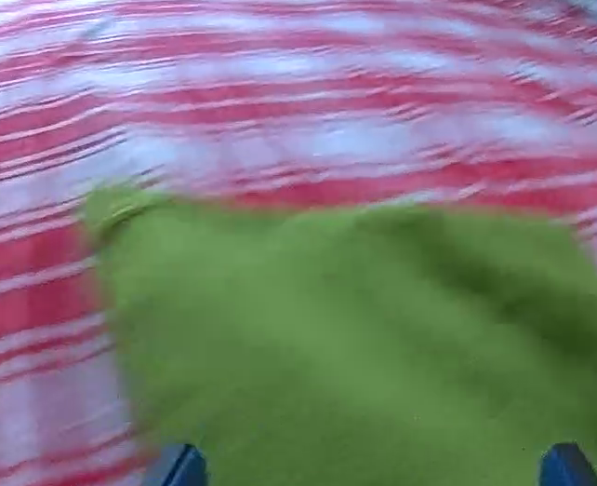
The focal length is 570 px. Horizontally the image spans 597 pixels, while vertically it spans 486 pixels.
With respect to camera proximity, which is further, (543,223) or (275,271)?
(543,223)

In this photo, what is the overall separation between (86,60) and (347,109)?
0.26 meters

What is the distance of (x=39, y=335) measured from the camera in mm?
240

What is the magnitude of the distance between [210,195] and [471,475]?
234 mm

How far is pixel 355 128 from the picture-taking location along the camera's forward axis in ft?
1.43

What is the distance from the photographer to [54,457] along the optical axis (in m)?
0.19

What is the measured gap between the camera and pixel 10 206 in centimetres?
32.0

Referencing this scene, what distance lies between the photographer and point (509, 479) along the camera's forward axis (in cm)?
14.8

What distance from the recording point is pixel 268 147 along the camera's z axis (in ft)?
1.29

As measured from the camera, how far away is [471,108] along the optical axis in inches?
19.64

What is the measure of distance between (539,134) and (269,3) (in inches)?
17.78

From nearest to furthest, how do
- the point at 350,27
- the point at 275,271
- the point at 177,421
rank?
1. the point at 177,421
2. the point at 275,271
3. the point at 350,27

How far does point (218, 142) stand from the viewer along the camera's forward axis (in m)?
0.40

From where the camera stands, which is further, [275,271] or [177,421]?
[275,271]

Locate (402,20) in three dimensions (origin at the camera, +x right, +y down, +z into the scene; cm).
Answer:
(13.7, -31.2, 74.5)

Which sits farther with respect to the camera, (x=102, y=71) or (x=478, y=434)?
(x=102, y=71)

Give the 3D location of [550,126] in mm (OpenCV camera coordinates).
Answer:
(234, -115, 493)

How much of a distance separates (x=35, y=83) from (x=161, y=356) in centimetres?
38.7

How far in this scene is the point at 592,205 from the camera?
38.1cm

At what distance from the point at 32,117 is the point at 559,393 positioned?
414 millimetres

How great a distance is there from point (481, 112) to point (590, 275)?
0.961 feet

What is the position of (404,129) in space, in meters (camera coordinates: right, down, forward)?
(0.082, -0.090, 0.441)

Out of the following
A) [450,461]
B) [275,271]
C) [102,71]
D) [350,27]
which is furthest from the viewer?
[350,27]
